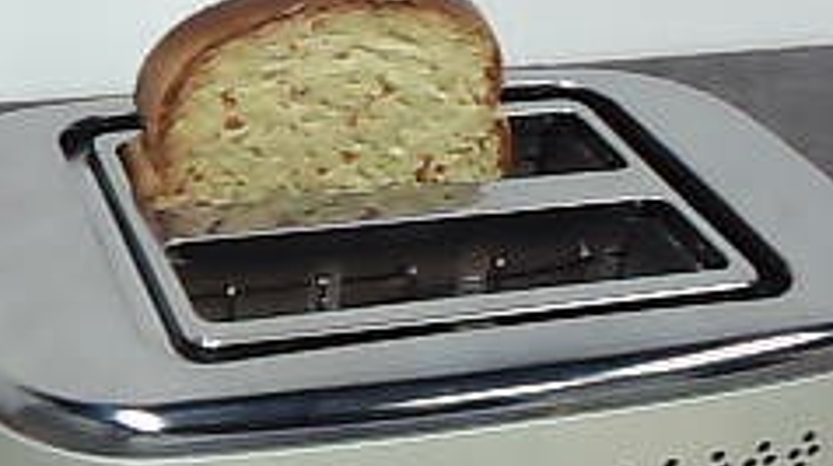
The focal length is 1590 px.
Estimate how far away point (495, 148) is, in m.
0.444
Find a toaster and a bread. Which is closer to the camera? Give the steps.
Toaster: pixel (516, 436), depth ≈ 36.1 cm
Bread: pixel (337, 82), depth ≈ 42.3 cm
Depths: 36.1 < 42.3
Closer: toaster
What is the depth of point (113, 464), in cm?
34.1
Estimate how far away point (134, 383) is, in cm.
34.8
